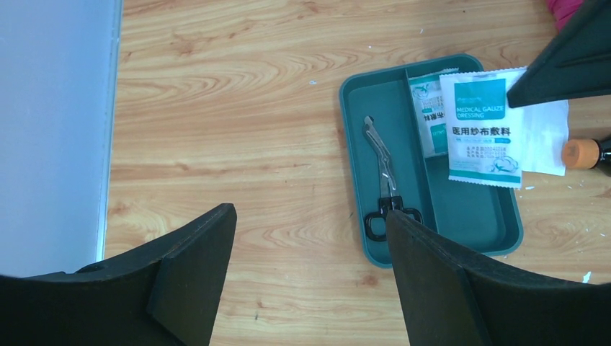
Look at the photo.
[INFO] larger camera distance the medical gauze dressing packet seen at (x=482, y=122) or the tray seen at (x=480, y=223): the tray
[INFO] the medical gauze dressing packet seen at (x=482, y=122) long side: 0.092 m
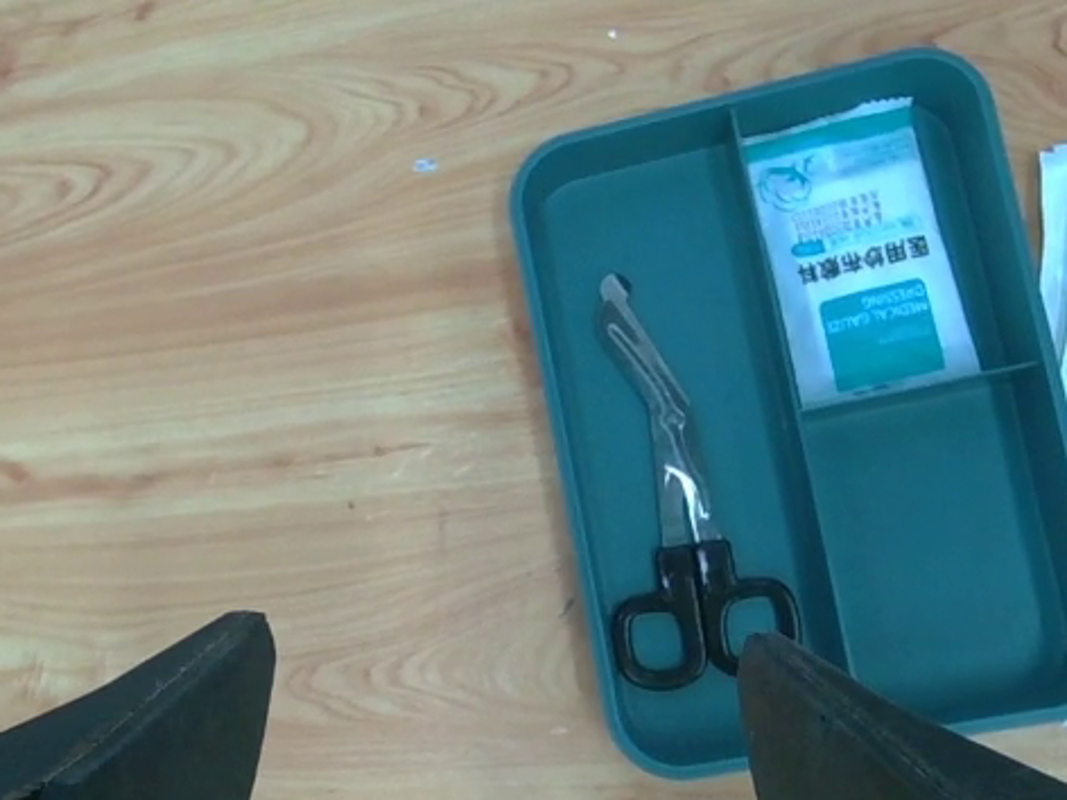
[INFO] the dressing packet seen at (x=837, y=175) long side: 0.096 m
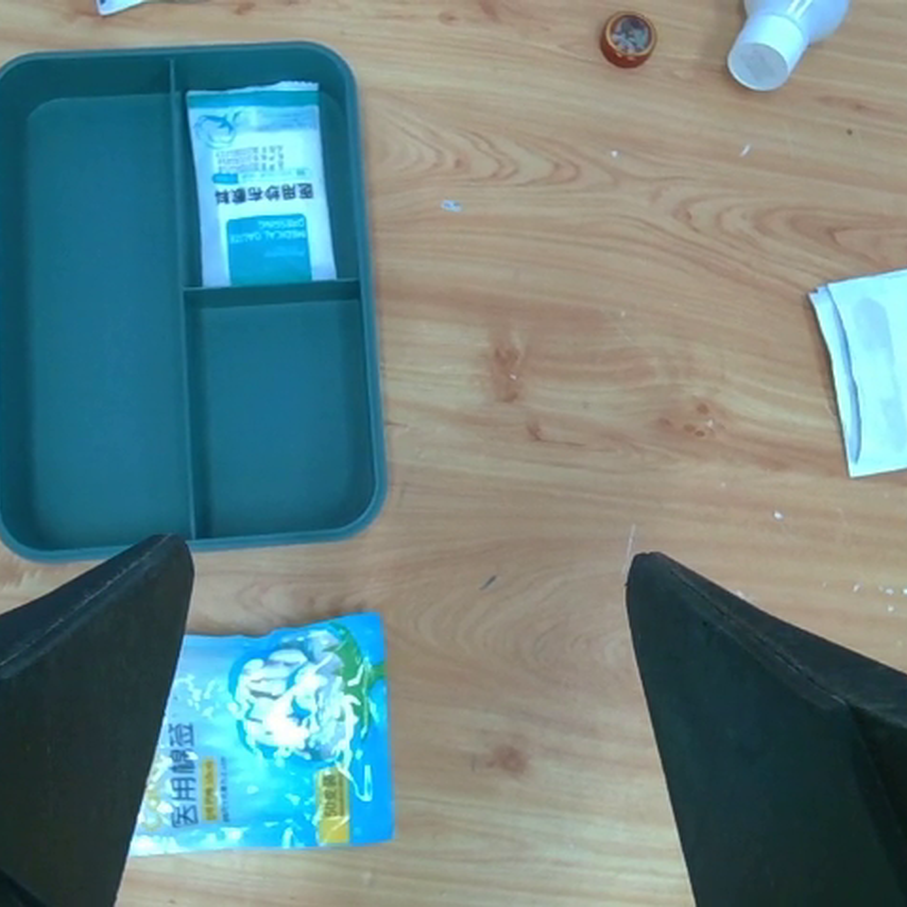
[INFO] the white packet seen at (x=252, y=123) long side: 0.092 m
